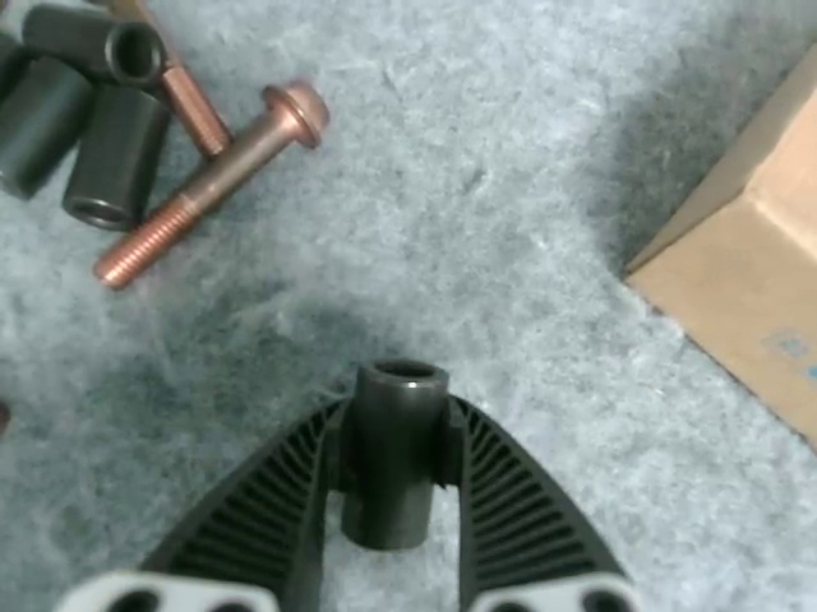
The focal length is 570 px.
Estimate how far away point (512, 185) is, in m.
0.171
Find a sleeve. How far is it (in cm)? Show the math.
Position in the image: (392, 472)
Edge pixels: (395, 360), (395, 548)
Size in pixels = 548 - 360 = 188 px
True size: about 3.9 cm
Distance = focal length * true size / size in pixels = 570 * 3.9 / 188 = 11.8 cm
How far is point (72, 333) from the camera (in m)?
0.141
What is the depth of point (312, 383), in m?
0.145
